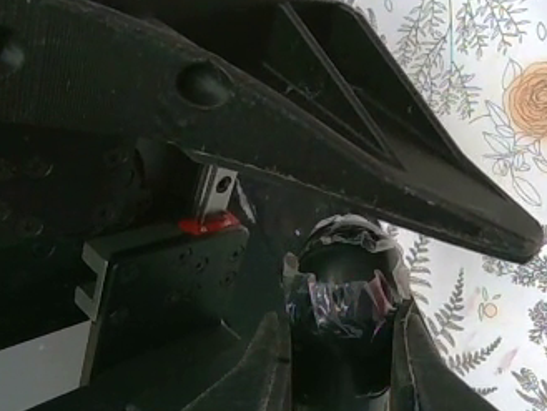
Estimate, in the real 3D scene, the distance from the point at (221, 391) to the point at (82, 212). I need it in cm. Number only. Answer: 7.2
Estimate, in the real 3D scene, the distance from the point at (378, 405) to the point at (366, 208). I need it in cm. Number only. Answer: 4.4
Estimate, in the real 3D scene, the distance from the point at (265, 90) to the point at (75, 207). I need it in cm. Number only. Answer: 5.5
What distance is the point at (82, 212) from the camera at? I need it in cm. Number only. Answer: 15.4
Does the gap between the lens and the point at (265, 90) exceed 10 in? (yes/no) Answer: no
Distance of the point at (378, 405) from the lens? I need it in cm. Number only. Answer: 13.9
